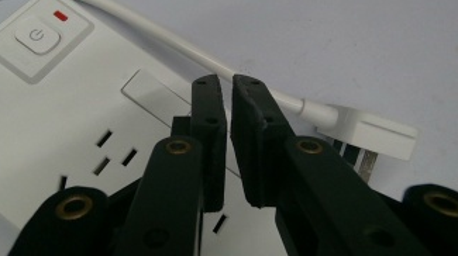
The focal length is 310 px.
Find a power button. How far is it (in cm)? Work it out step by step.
Location: (37, 35)
Opposite edges: (28, 47), (45, 24)
Apparent size = √((45 − 28)² + (47 − 24)²) = 29 px
True size ≈ 1.2 cm
Distance = focal length × true size / apparent size = 310 × 1.2 / 29 = 12.8 cm
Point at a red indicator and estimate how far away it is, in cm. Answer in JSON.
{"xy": [59, 16], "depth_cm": 13.7}
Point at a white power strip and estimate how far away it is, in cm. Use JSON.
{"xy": [45, 113], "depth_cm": 12.2}
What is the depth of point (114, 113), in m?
0.127
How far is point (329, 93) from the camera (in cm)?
17.0
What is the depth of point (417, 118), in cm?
17.5
